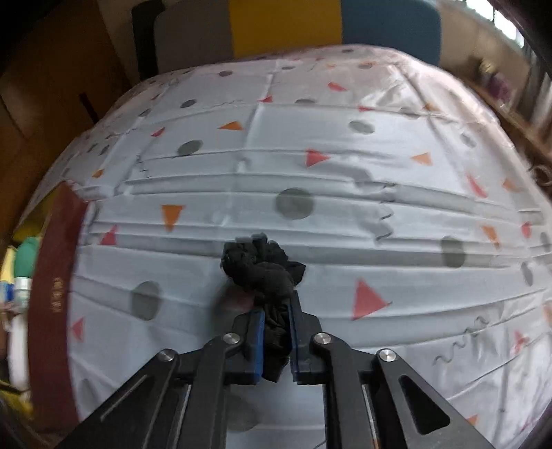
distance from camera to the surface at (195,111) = 10.7 inches
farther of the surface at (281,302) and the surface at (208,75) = the surface at (208,75)
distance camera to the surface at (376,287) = 5.0 inches
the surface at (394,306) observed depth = 4.6 inches
